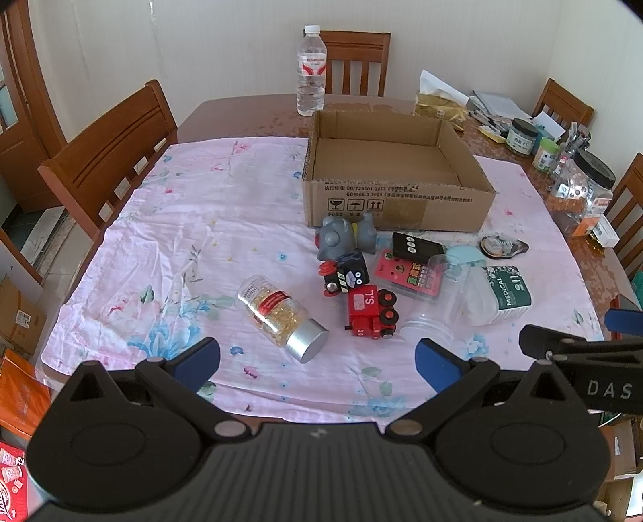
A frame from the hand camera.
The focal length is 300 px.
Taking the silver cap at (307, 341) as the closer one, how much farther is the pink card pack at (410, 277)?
Approx. 7.9cm

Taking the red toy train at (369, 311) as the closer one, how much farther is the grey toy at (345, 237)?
Approx. 5.2cm

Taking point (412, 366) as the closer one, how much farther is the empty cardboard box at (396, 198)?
Approx. 7.0cm

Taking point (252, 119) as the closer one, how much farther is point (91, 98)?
Approx. 54.5cm

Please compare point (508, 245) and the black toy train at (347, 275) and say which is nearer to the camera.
The black toy train at (347, 275)

